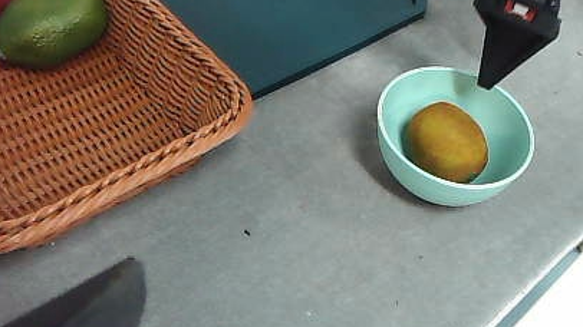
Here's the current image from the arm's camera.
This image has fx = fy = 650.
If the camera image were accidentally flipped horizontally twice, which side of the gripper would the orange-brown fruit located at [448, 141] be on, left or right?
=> right
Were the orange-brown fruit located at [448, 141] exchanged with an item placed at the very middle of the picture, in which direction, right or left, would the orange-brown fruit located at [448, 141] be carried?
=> left
